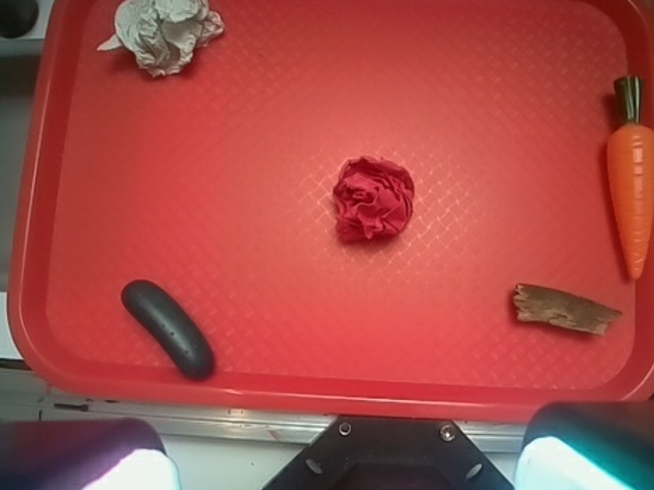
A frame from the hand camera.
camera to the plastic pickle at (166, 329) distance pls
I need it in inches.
about 11in
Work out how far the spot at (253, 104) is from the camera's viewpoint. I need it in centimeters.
about 31cm
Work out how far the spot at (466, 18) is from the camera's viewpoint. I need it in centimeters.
about 32cm
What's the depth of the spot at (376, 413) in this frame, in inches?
about 11in
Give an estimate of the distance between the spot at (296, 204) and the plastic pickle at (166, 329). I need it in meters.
about 0.11m
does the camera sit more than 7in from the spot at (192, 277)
yes
